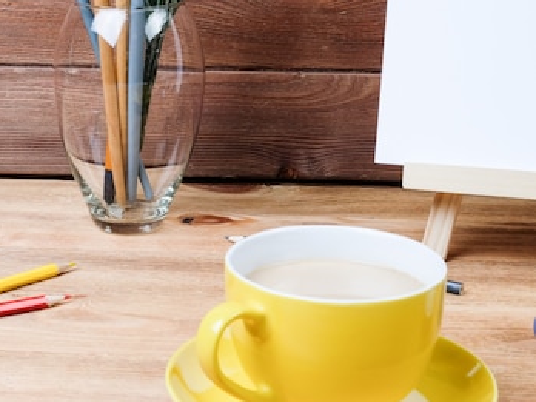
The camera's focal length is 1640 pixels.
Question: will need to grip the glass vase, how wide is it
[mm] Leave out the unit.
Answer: 91

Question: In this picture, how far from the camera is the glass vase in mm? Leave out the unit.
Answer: 1031

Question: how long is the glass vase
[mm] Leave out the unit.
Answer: 141

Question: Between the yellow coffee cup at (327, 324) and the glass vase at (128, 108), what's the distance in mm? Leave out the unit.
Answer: 351

